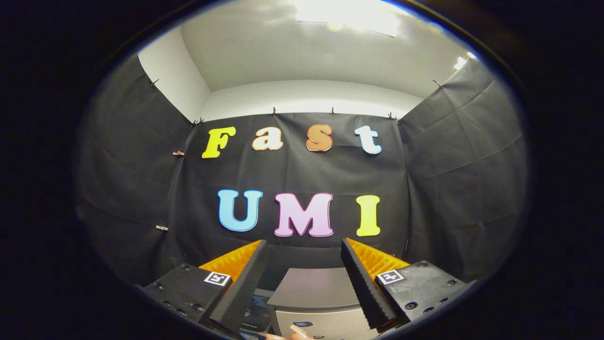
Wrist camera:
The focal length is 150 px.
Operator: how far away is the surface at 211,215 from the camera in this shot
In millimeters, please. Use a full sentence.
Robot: From where the picture was taken, the surface at 211,215 is about 898 mm away.
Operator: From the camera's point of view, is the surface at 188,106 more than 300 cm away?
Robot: no
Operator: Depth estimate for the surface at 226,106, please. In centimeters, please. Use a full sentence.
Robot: The distance from the camera to the surface at 226,106 is 199.1 cm.
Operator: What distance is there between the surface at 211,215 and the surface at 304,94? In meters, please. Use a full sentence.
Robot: The distance separating the surface at 211,215 and the surface at 304,94 is roughly 2.164 m.
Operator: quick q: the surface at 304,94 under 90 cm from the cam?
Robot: no
